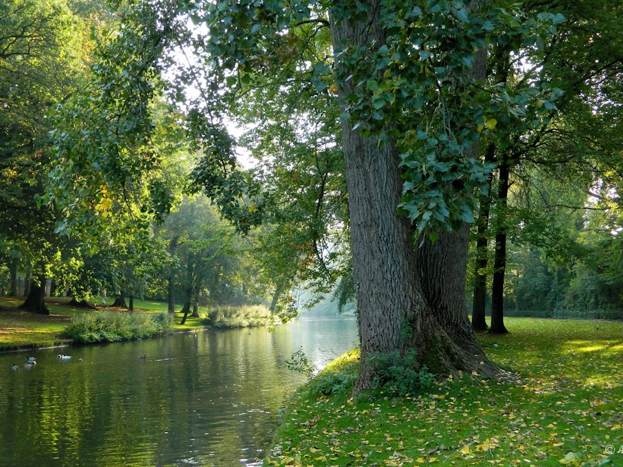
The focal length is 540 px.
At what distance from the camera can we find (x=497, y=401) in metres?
7.38

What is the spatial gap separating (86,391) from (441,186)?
12.7 meters

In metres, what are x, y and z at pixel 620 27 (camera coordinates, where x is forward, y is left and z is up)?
(13.33, -7.58, 5.05)

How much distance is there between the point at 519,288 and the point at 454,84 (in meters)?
42.7

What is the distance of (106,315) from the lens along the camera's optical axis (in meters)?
30.1

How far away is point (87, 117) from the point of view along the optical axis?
8.75 meters

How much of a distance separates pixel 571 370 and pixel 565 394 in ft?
9.57

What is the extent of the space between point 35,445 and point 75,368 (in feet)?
33.3

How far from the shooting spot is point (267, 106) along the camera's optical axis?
15.4 m

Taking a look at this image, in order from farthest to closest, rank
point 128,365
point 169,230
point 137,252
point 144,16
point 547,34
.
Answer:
point 169,230 > point 128,365 > point 137,252 > point 144,16 > point 547,34

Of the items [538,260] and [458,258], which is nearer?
[458,258]

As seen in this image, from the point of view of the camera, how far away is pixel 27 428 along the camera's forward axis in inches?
402

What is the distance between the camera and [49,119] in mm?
8751

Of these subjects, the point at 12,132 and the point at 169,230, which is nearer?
the point at 12,132

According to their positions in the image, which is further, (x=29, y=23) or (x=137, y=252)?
(x=29, y=23)

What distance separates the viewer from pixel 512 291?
4402 cm

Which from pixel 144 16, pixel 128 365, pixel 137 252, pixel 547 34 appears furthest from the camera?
pixel 128 365

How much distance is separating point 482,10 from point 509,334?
54.2ft

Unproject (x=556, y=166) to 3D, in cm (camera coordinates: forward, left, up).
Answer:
(1949, -882, 240)

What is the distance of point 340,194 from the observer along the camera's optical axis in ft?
50.3

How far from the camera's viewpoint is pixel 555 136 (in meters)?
19.2

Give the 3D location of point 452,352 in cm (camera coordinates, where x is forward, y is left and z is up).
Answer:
(855, -223, -189)

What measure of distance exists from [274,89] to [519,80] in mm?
8596
